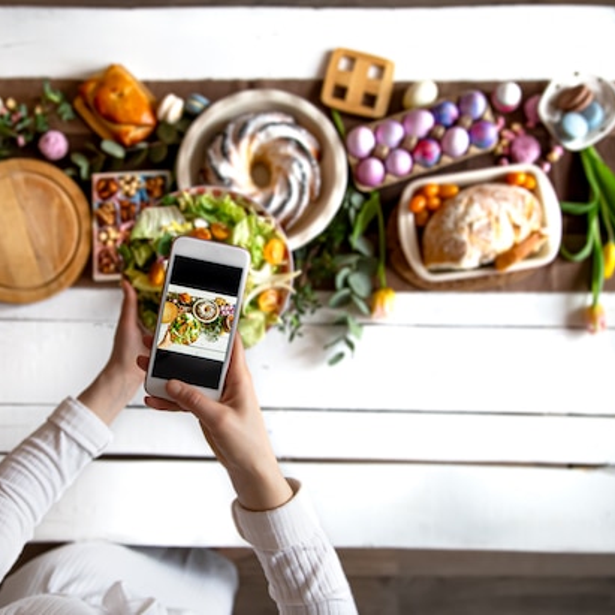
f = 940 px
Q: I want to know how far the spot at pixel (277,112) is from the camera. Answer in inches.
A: The distance between the lens and the spot at pixel (277,112) is 61 in.
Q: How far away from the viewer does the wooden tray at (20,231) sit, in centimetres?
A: The camera is separated from the wooden tray at (20,231) by 156 cm.
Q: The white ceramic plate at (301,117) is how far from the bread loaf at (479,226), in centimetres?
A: The distance from the bread loaf at (479,226) to the white ceramic plate at (301,117) is 34 cm.
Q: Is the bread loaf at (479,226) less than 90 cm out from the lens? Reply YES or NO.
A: NO
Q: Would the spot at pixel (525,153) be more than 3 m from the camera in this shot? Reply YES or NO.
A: NO
